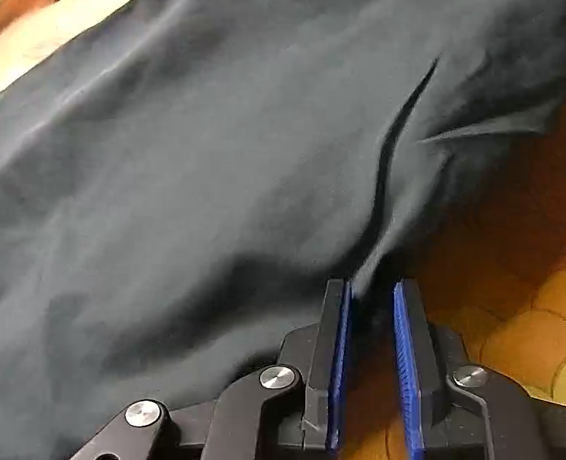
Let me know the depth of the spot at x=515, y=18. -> 0.160 meters
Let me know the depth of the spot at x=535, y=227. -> 0.157 meters
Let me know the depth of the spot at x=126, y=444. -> 0.067 meters
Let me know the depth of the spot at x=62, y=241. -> 0.177 meters
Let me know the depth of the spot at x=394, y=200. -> 0.135 meters
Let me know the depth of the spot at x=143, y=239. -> 0.163 meters
